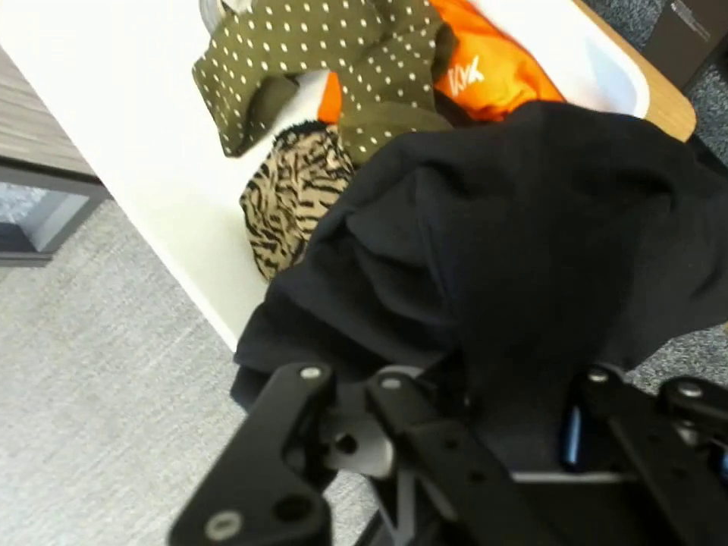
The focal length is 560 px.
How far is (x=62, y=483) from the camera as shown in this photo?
148.3cm

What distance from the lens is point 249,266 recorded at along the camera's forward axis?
480mm

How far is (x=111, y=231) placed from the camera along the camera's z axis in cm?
142.4

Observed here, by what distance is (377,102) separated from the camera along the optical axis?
1.372 feet

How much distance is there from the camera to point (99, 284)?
1.437m

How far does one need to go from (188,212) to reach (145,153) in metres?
0.070

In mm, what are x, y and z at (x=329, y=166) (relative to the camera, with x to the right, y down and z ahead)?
(-27, -84, 443)

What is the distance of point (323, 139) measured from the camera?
1.495 ft

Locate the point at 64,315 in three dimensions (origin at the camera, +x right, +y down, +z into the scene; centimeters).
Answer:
(-75.3, 10.7, 147.0)

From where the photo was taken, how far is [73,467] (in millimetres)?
1473

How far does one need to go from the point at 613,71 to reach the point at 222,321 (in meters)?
0.292

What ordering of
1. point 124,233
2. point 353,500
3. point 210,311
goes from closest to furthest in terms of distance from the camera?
point 210,311, point 353,500, point 124,233

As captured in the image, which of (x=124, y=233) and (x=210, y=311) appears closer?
(x=210, y=311)

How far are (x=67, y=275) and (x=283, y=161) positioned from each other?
3.980 ft

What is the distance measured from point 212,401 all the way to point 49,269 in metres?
0.555

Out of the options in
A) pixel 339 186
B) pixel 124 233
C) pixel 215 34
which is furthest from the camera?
pixel 124 233

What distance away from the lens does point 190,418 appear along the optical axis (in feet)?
4.514

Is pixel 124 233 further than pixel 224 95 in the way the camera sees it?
Yes

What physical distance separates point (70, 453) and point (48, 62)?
4.255 feet

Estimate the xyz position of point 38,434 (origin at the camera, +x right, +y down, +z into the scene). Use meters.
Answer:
(-0.836, 0.416, 1.502)

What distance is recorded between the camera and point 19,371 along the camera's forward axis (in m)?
1.517

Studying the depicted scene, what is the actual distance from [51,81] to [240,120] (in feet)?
0.461

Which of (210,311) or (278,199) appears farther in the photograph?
(278,199)
